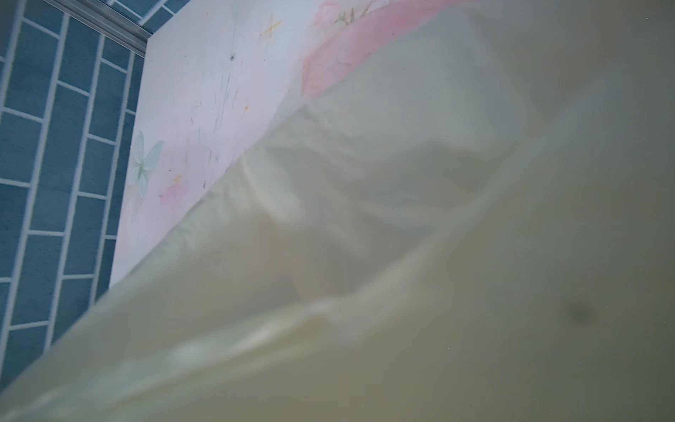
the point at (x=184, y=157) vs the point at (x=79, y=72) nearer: The point at (x=184, y=157)
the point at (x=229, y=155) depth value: 25.7 cm
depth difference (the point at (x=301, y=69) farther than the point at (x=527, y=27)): 9.3 cm
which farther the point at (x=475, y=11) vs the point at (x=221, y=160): The point at (x=221, y=160)
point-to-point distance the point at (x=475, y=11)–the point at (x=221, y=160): 24.6 cm
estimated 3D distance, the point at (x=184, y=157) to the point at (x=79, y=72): 29.0 cm
